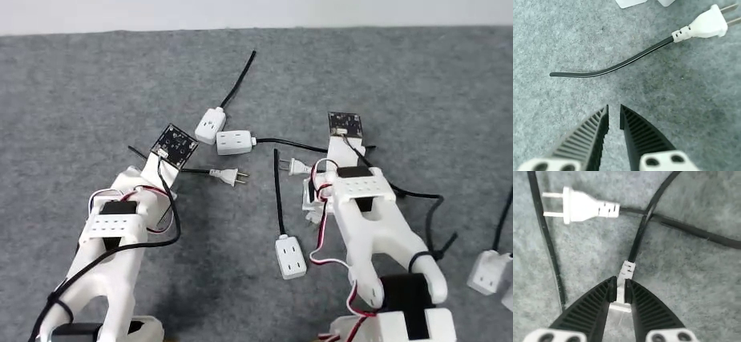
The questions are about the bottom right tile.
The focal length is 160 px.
Query: How far is it from point <733, 238> over to point <703, 268>? (Unit: cm)
Result: 3
Query: Depth estimate for point <674, 250>, please. (Unit: cm)
Result: 12
Query: From the camera, how far is point <703, 268>? (Unit: cm)
Result: 13
Query: 10 cm: is point <542, 244> farther than that from the camera? (yes/no)
Result: yes
Query: Check whether the distance from the camera to point <667, 256> exceeds 6 cm. (yes/no)
Result: yes
Query: From the viewpoint of this shot, is point <596, 239> under 5.4 cm away? (yes/no)
Result: no
